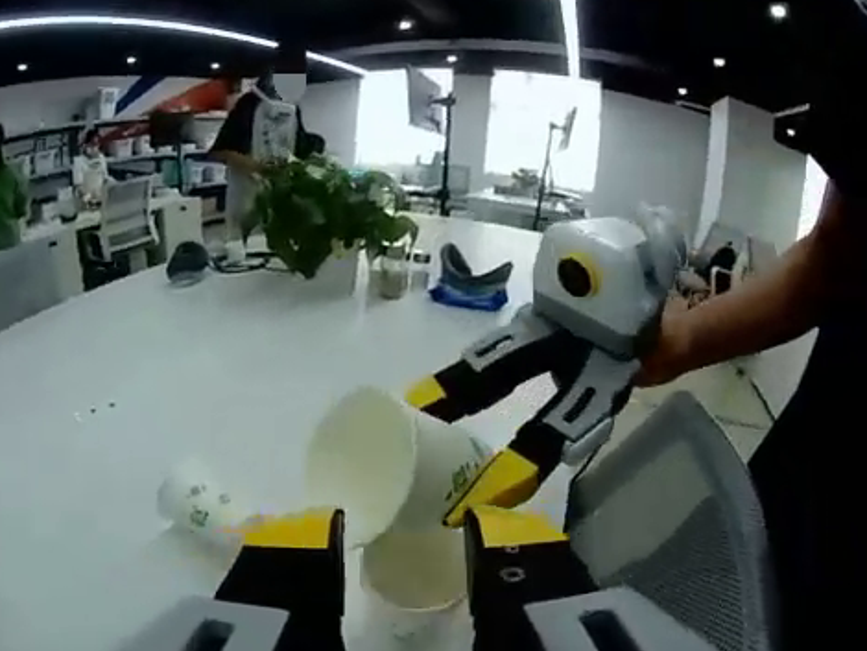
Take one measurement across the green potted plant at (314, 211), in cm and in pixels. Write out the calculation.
Real span ≈ 31.7 cm
Opposite edges: (263, 229), (396, 184)
Span in pixels = √((396 − 263)² + (229 − 184)²) = 140 px
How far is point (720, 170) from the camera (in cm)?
335.6
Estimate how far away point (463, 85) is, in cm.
505.0
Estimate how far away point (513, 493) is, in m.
0.169
